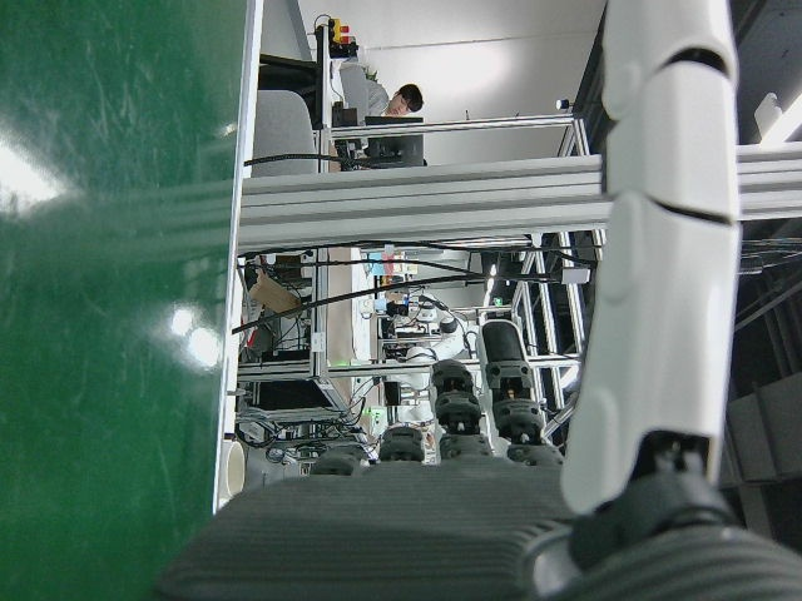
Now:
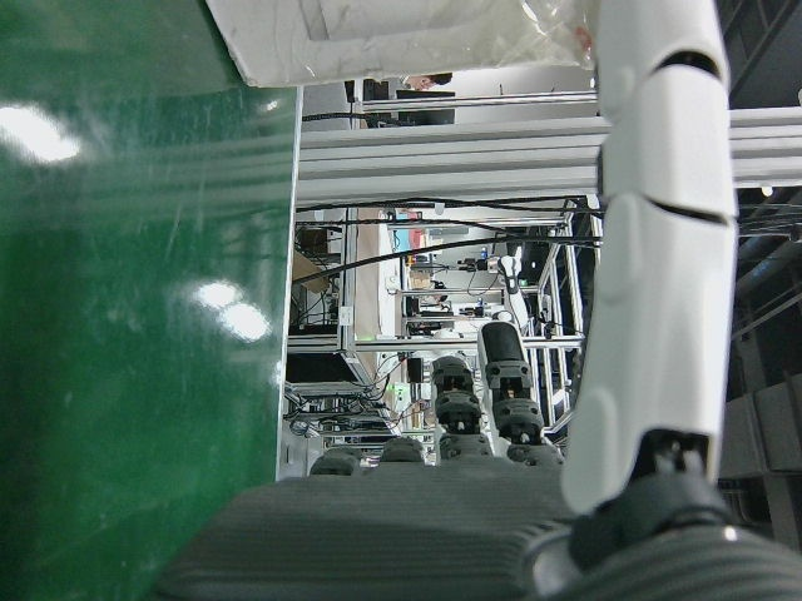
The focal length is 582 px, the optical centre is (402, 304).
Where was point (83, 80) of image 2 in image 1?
out of view
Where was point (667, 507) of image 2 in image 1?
on the gripper
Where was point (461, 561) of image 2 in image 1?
on the gripper
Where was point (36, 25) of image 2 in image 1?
out of view
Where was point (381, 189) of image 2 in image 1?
[335, 232]
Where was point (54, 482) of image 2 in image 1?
out of view
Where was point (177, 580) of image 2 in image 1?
on the gripper
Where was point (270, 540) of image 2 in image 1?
on the gripper
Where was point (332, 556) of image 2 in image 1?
on the gripper
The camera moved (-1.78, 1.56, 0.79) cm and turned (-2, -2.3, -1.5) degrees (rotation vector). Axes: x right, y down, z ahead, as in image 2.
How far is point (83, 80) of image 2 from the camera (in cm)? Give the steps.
Match in image 1: out of view, so can't triangulate
Depth by eye: about 14.2 cm
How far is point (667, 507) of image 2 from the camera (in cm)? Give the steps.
Match in image 1: it moves with the camera, so can't triangulate
Depth by eye: about 6.4 cm
